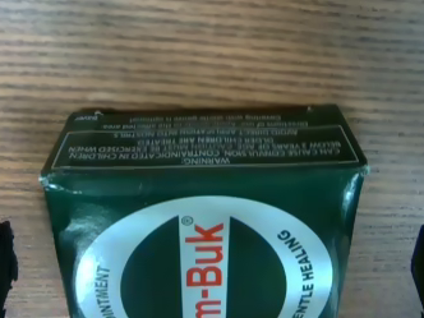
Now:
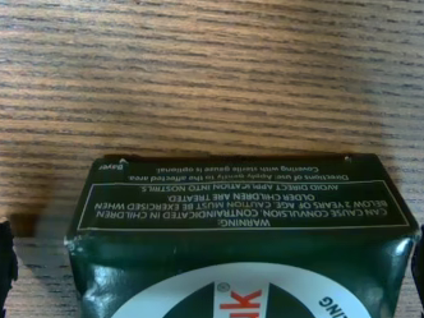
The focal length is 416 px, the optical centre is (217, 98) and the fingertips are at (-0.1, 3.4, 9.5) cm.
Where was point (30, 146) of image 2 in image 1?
[11, 101]
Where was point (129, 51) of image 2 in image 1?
[100, 7]
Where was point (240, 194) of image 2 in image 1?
[205, 138]
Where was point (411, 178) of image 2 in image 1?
[373, 129]
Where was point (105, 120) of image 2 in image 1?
[80, 75]
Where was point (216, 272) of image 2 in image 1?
[180, 206]
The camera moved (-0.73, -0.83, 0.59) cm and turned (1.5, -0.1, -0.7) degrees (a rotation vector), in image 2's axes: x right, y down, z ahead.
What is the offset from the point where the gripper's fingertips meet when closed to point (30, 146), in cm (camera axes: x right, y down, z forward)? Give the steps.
Same point in image 1: (11, 101)
Lens distortion: small
Without the rotation = (11, 101) rotated by (-1.5, 0.1, 0.7) degrees = (12, 109)
Disparity in y = 109 − 146 = -37 px
Pixels from centre = 109 − 98 = 11 px
Depth = (focal length × move down − pixels from centre × move ahead) ÷ disparity = (416 × (-0.83) − 11 × 0.59) ÷ (-37) = (-345.28 − 6.49) ÷ (-37) = -351.77 ÷ (-37) = 9.5 cm
Right of the camera = (x − centre x) × depth ÷ focal length = (30 − 217) × 9.5 ÷ 416 = -4.3 cm
Down from the camera = (y − centre y) × depth ÷ focal length = (146 − 98) × 9.5 ÷ 416 = 1.1 cm
Offset = (right, down, depth) − fingertips = (-4.3, 1.1, 9.5) − (-0.1, 3.4, 9.5) = (-4.2, -2.3, 0.0) cm
Would the fingertips close on that exact spot? no
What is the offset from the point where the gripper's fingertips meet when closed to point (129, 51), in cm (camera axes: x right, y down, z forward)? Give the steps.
Same point in image 1: (100, 7)
Lens distortion: small
Without the rotation = (100, 7) rotated by (-1.5, 0.1, 0.7) degrees = (102, 17)
Disparity in y = 17 − 51 = -34 px
Pixels from centre = 17 − 98 = -81 px
Depth = (focal length × move down − pixels from centre × move ahead) ÷ disparity = (416 × (-0.83) − (-81) × 0.59) ÷ (-34) = (-345.28 − (-47.79)) ÷ (-34) = -297.49 ÷ (-34) = 8.7 cm
Right of the camera = (x − centre x) × depth ÷ focal length = (129 − 217) × 8.7 ÷ 416 = -1.8 cm
Down from the camera = (y − centre y) × depth ÷ focal length = (51 − 98) × 8.7 ÷ 416 = -1.0 cm
Offset = (right, down, depth) − fingertips = (-1.8, -1.0, 8.7) − (-0.1, 3.4, 9.5) = (-1.7, -4.4, -0.8) cm
Would the fingertips close on that exact spot? no
